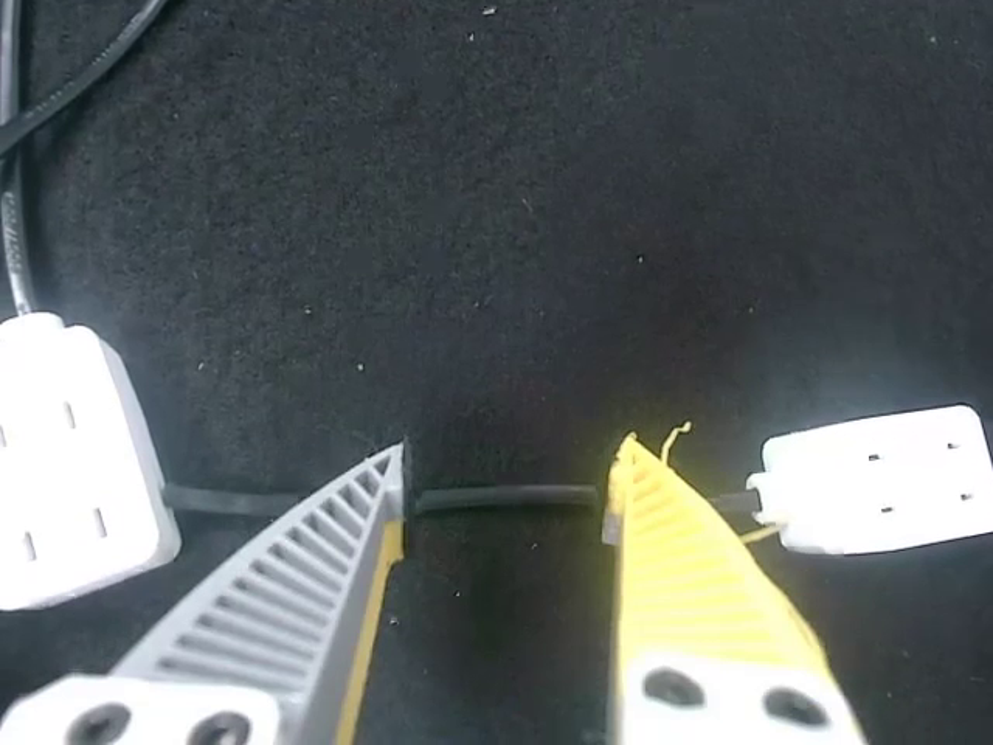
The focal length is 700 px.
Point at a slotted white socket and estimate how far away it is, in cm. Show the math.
Location: (878, 480)
Edges: (859, 420), (883, 551)
Apparent size = √((883 - 859)² + (551 - 420)²) = 133 px
Real size ≈ 3.1 cm
Distance from the camera = focal length × real size / apparent size = 700 × 3.1 / 133 = 16.3 cm
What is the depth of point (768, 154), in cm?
21.4
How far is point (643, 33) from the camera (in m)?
0.221
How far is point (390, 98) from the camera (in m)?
0.200
